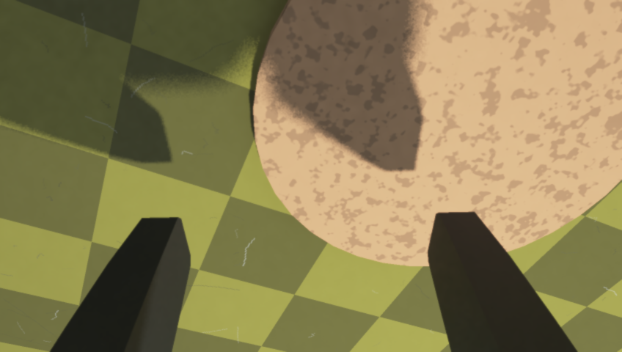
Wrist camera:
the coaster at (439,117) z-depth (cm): 9.5
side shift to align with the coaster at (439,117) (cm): right: 2.9
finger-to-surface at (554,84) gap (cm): 6.0
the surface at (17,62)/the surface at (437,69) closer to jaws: surface at (437,69)
